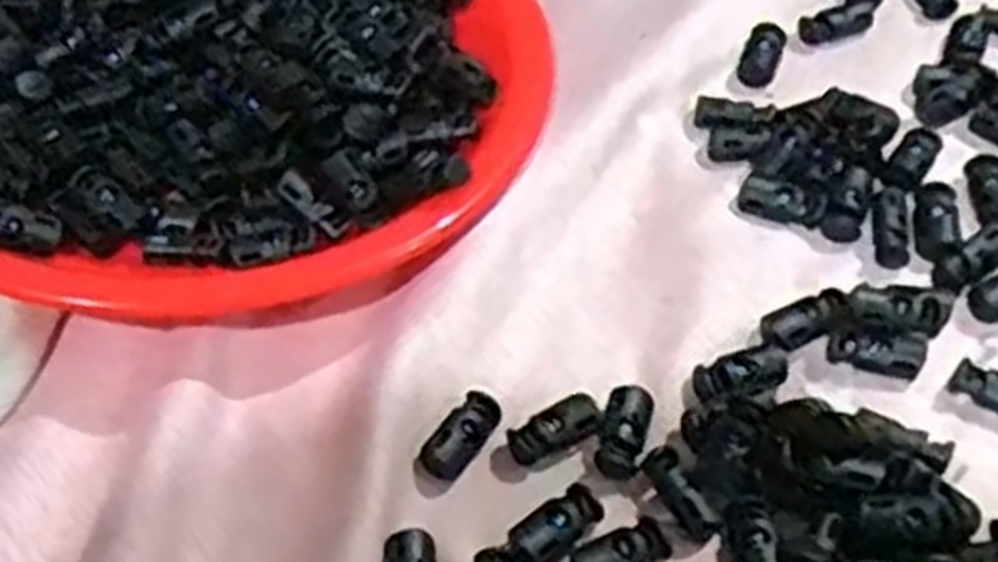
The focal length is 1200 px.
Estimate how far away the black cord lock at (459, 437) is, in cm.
35.0
